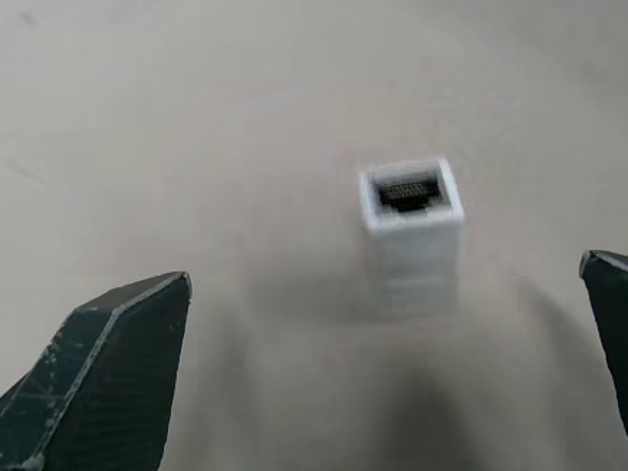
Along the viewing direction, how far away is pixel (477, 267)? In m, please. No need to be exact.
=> It's roughly 0.13 meters from the lens.
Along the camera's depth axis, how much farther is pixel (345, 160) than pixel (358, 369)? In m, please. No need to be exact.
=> Around 0.04 meters deeper.
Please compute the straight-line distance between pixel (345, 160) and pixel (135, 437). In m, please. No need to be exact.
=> The distance is about 0.10 meters.
